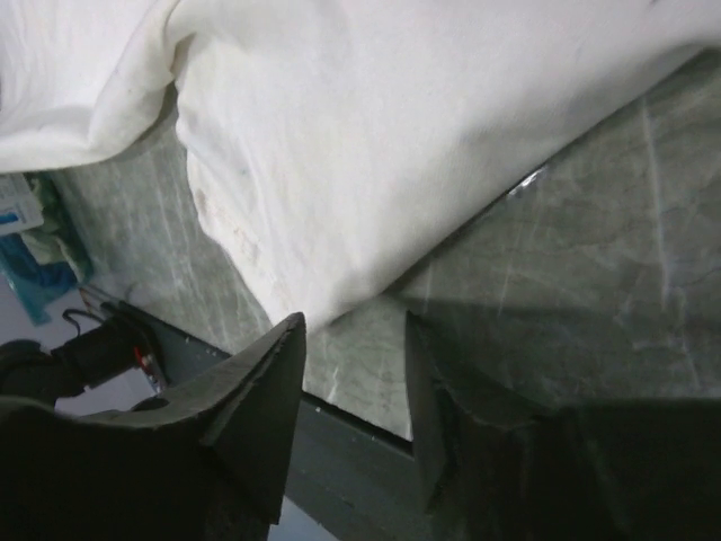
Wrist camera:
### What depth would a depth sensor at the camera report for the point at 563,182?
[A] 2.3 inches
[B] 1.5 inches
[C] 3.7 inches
C

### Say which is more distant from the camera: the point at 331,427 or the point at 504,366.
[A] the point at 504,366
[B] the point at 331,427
B

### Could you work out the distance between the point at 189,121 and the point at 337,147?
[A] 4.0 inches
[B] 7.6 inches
A

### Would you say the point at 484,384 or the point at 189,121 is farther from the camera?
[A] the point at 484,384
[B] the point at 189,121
B

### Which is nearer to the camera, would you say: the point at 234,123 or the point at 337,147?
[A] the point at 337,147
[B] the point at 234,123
A

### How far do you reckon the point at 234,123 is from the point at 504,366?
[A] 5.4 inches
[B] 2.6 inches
A

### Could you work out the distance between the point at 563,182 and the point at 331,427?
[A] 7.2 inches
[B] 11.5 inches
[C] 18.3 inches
A

